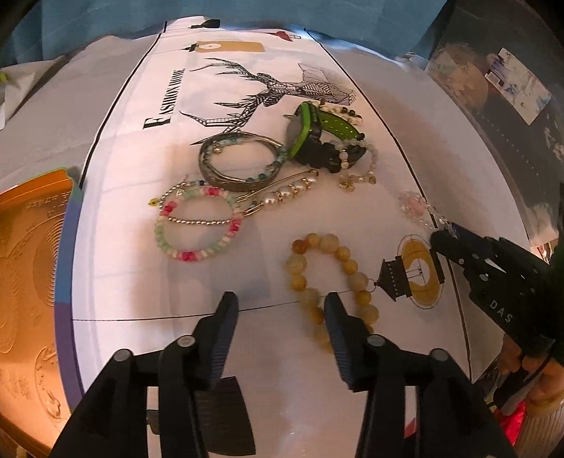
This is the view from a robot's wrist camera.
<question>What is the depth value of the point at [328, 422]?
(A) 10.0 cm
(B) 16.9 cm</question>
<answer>A</answer>
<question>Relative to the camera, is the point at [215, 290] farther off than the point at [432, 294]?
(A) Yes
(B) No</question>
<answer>B</answer>
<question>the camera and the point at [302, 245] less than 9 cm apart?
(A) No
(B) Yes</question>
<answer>A</answer>
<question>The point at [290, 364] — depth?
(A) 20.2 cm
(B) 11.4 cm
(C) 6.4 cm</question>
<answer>B</answer>
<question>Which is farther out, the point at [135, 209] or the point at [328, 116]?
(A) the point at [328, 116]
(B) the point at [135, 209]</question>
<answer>A</answer>
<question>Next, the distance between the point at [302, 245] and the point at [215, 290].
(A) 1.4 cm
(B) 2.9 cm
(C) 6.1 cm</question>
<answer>C</answer>
